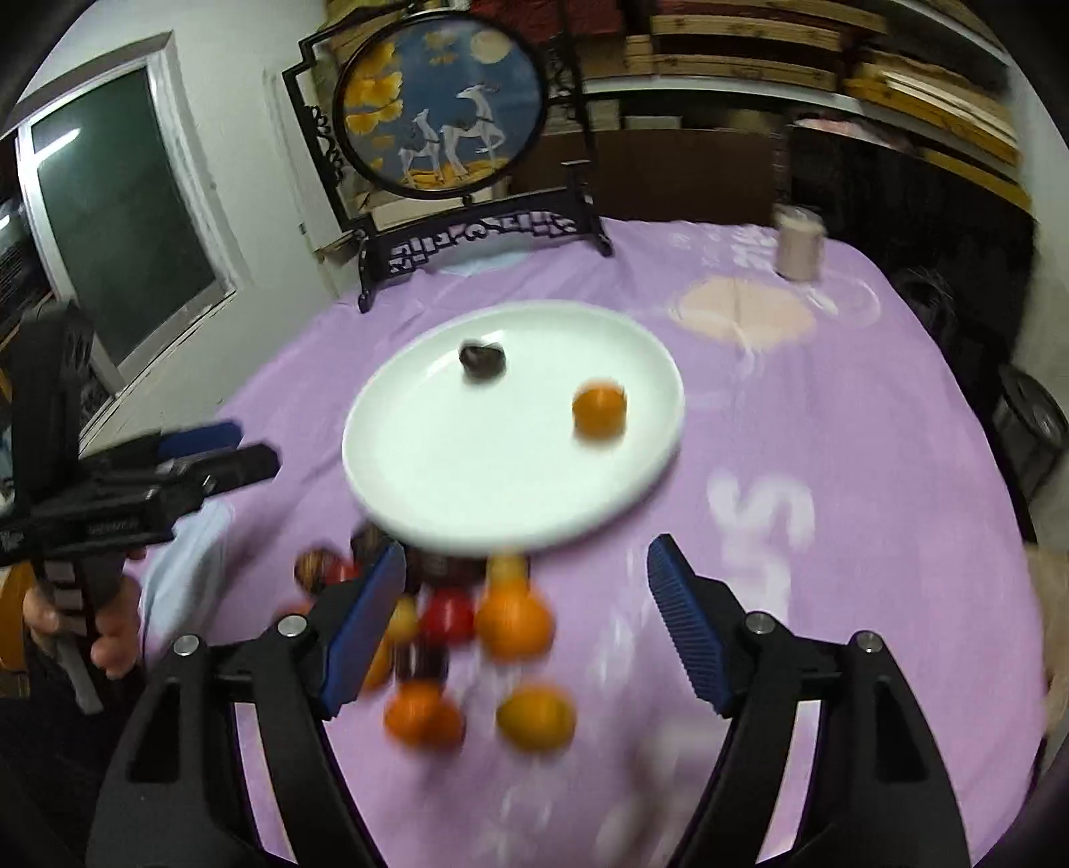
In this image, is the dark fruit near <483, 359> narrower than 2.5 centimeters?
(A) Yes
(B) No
(B)
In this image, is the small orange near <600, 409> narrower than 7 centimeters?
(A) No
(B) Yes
(B)
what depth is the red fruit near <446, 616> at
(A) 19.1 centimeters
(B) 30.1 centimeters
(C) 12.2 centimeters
(A)
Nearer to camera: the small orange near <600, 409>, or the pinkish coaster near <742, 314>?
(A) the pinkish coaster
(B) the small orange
(B)
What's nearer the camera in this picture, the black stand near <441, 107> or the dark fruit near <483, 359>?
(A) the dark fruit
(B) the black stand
(A)
